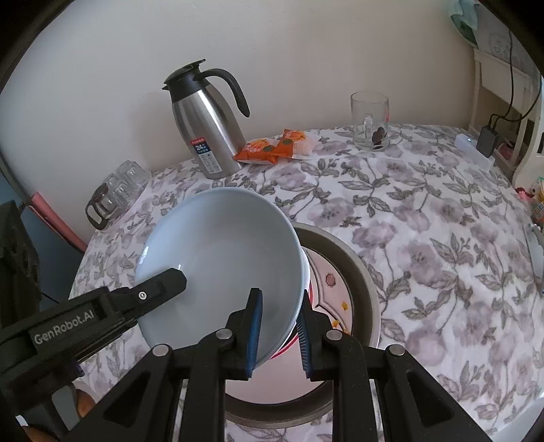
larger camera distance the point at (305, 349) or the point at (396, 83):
point at (396, 83)
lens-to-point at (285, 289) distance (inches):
5
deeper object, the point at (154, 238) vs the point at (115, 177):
point at (115, 177)
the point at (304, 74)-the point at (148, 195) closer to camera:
point at (304, 74)
